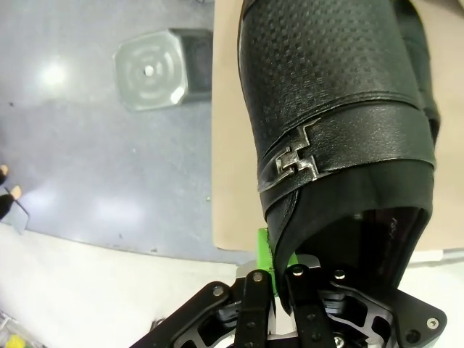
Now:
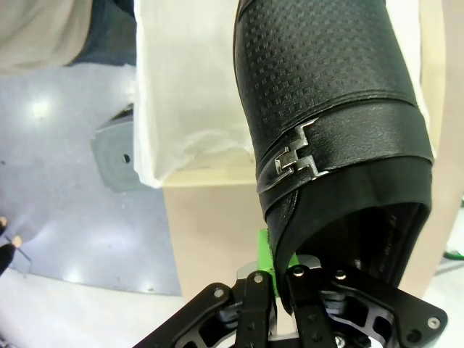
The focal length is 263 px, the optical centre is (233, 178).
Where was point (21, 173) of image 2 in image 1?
[29, 115]
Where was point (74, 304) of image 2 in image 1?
[70, 265]
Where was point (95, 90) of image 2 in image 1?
[119, 24]
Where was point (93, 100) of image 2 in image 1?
[117, 34]
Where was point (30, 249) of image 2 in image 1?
[29, 201]
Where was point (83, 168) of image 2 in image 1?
[96, 107]
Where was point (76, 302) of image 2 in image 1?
[72, 264]
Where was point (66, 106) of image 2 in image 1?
[86, 41]
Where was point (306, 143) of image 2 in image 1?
moved
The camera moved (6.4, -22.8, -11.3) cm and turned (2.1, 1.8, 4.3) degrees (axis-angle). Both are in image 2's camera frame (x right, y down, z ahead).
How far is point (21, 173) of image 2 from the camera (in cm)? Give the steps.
In image 1: (29, 115)
Lens distortion: too large to triangulate
Estimated depth: about 140.2 cm
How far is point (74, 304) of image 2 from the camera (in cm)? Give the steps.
In image 1: (70, 265)
Lens distortion: too large to triangulate
Estimated depth: about 187.4 cm
